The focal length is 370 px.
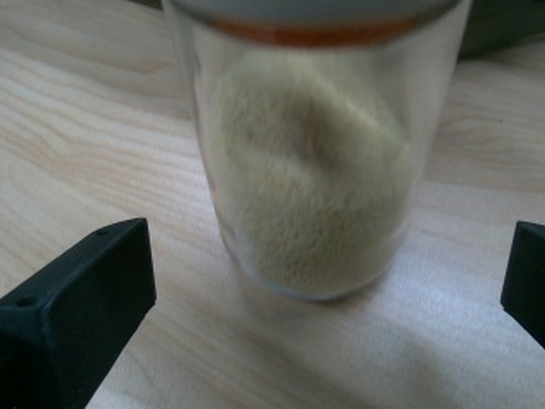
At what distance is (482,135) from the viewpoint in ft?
0.561

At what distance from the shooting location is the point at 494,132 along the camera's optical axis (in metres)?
0.171

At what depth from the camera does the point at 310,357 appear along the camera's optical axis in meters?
0.119

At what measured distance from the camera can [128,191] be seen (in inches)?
5.90

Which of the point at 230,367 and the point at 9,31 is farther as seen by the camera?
the point at 9,31

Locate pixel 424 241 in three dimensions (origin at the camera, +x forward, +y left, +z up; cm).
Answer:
(14.2, -6.0, -1.4)

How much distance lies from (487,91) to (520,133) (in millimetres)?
31

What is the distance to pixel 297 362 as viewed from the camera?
11.8 cm

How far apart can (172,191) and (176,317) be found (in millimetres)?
50

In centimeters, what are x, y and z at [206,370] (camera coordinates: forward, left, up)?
(11.7, 2.0, -5.2)

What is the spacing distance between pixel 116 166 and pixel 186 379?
8.9cm

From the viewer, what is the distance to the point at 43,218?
13.8 cm

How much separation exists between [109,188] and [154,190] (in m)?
0.017

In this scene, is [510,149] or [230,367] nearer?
[230,367]

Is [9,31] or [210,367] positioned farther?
[9,31]

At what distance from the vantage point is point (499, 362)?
0.116 metres

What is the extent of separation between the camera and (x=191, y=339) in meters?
0.122

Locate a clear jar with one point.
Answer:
(312, 162)
